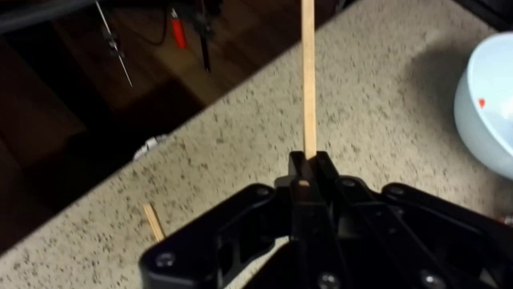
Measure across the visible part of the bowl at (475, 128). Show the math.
Physical size ≈ 13.6 cm
Edges: (483, 40), (483, 164)
Size in pixels = 164 - 40 = 124 px
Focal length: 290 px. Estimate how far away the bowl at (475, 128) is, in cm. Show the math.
Distance from the camera = focal length × physical size / size in pixels = 290 × 13.6 / 124 = 31.8 cm
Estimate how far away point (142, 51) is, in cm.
140.8
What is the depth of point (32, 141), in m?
1.14
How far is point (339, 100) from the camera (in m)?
0.37
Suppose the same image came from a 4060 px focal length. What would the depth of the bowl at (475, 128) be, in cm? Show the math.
Distance from the camera = focal length × physical size / size in pixels = 4060 × 13.6 / 124 = 445.3 cm
